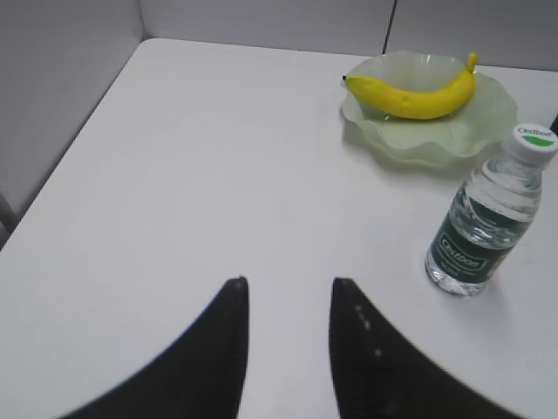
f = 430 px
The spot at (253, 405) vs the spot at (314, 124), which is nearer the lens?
That's the spot at (253, 405).
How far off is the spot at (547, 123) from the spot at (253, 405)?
I'd say 53.5 cm.
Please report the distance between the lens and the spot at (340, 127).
The camera is 57.5 cm from the spot at (340, 127).
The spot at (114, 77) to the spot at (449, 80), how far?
roughly 48.0 cm
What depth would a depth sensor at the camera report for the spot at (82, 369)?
Depth: 34.8 cm.
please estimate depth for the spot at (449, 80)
I'd estimate 58.8 cm.
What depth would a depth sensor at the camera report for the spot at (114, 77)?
Roughly 64.3 cm from the viewpoint.
